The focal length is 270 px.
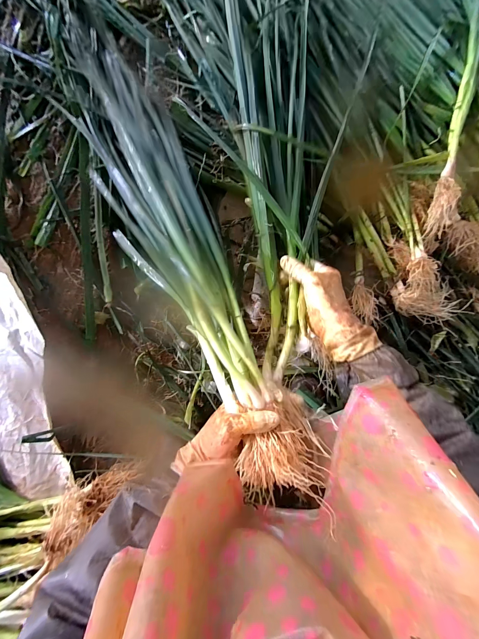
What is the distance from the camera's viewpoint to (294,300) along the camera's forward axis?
0.38 meters

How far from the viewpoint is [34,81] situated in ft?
1.50

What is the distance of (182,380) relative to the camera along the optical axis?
478mm

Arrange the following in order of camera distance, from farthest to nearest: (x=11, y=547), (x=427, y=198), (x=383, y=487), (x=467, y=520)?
(x=427, y=198)
(x=11, y=547)
(x=383, y=487)
(x=467, y=520)

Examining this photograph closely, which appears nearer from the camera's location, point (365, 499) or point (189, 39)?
point (365, 499)

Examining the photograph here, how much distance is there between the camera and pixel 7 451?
0.47m

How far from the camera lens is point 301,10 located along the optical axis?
0.45 metres

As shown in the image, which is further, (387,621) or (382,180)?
(382,180)

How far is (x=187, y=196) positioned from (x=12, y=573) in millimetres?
620

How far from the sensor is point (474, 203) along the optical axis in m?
0.49

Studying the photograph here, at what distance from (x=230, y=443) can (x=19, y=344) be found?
1.287 ft

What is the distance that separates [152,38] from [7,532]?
0.85 m

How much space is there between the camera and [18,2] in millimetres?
472

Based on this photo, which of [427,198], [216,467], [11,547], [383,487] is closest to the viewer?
[383,487]

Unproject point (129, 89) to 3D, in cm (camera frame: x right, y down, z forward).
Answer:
(-18.8, -39.2, 45.5)

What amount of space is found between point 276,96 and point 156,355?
1.578 ft

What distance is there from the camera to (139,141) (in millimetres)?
416

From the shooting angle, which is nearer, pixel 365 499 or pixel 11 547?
pixel 365 499

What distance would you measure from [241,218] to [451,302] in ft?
1.36

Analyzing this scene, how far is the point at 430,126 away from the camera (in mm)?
469

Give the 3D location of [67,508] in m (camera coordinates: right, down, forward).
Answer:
(-0.261, 0.288, 0.406)

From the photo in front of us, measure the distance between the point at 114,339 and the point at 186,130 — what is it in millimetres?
389

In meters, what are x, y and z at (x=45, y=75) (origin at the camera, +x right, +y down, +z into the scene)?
(-0.333, -0.418, 0.457)
